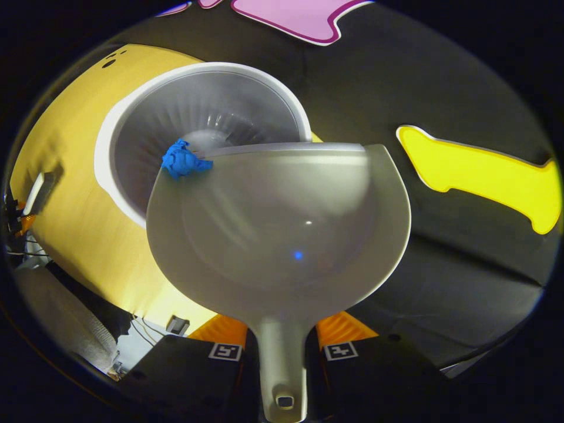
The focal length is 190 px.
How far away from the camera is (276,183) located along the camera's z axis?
0.167 metres

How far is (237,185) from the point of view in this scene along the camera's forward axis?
168 mm

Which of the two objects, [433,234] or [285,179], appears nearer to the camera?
[285,179]

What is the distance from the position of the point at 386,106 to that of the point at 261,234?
0.252m

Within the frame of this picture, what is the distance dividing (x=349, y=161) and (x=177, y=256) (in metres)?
0.175

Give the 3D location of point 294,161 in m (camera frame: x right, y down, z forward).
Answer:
(0.011, -0.051, 0.163)

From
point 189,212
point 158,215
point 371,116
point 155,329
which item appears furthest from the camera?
point 155,329

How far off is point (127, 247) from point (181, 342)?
0.407 m

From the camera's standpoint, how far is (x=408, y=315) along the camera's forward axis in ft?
1.308

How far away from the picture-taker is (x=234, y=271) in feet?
0.484

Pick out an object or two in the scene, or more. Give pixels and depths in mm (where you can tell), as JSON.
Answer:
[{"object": "open garbage bin", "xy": [198, 112]}, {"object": "pale carpeted floor", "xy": [63, 318]}, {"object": "grey dustpan", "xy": [280, 230], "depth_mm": 165}]

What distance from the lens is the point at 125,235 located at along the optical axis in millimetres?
316

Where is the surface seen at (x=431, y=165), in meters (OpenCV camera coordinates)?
(0.246, -0.087, 0.229)

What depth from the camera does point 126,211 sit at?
132mm

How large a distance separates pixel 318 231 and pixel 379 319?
1.834ft

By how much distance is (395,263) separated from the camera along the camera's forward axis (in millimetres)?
108

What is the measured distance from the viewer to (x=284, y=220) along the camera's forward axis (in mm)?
166

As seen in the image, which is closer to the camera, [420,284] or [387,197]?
[387,197]
